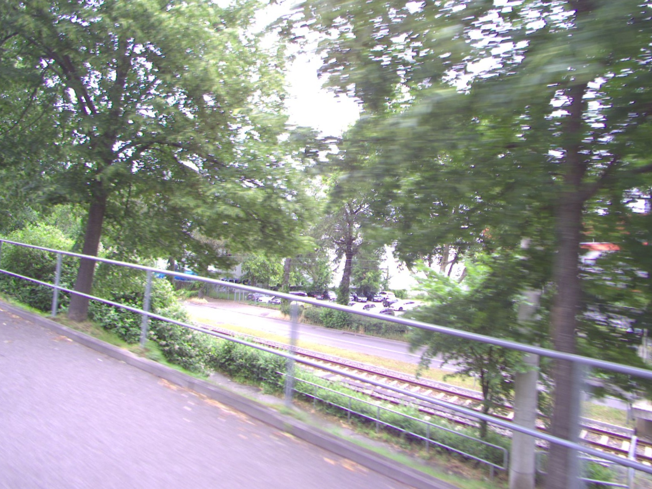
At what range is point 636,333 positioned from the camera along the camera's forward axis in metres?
2.97

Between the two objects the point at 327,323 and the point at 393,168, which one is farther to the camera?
the point at 327,323

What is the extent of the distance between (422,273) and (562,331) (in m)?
6.18

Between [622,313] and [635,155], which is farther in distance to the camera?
[622,313]

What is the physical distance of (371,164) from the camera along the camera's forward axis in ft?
13.0

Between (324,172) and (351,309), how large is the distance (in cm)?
3342

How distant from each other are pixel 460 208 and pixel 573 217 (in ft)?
3.03

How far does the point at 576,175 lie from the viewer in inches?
117

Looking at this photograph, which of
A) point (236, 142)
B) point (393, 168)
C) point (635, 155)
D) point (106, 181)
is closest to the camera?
point (635, 155)

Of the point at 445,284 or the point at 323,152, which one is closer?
the point at 323,152

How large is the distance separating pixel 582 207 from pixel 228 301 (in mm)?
54129

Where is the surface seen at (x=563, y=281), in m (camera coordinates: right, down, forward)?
(1.81, 0.27, 2.96)

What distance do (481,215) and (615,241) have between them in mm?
1632

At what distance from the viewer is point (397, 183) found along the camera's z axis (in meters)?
3.32

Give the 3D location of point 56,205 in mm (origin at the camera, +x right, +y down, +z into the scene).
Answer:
(-4050, -552, 6309)

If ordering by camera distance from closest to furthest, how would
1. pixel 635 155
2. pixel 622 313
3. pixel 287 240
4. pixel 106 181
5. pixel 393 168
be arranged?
1. pixel 635 155
2. pixel 393 168
3. pixel 622 313
4. pixel 106 181
5. pixel 287 240

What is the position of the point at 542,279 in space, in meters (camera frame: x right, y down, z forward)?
(1.92, 0.30, 3.44)

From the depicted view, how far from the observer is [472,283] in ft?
34.2

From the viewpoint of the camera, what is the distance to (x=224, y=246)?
27.6ft

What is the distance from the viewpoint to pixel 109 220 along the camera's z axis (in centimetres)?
756

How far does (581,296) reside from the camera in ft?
9.57

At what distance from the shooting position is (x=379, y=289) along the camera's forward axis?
231 feet

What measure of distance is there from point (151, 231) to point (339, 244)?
98.0ft
